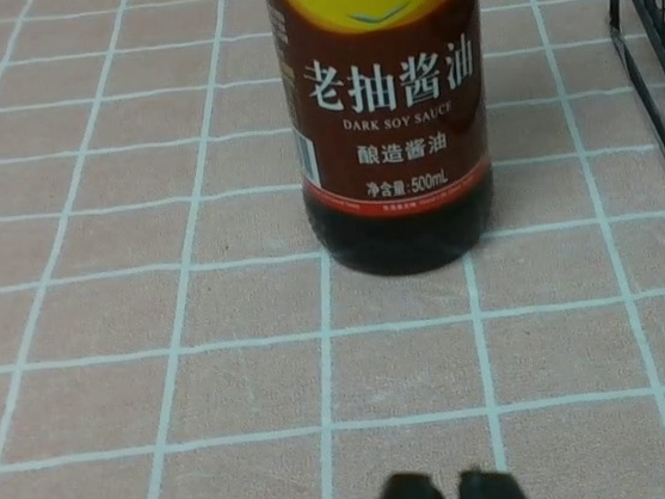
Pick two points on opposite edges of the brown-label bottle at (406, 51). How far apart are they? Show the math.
Real span: about 6.3 cm
Edges: (277, 59), (480, 47)
Span in the image = sqrt((480 - 277)^2 + (59 - 47)^2) = 203 px
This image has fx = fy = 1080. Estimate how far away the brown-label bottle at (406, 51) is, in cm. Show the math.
Depth = focal length * real span / span in the image = 1080 * 6.3 / 203 = 33.5 cm
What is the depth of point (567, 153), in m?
0.432
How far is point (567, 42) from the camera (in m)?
0.503
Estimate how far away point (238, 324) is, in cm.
36.9
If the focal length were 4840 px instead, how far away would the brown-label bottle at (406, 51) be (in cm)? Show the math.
Depth = focal length * real span / span in the image = 4840 * 6.3 / 203 = 150.2 cm
